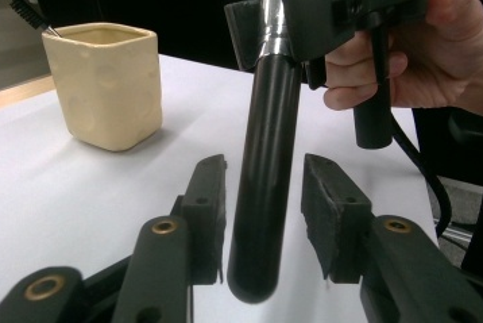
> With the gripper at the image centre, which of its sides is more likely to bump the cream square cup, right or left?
left
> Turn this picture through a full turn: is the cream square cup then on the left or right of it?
left
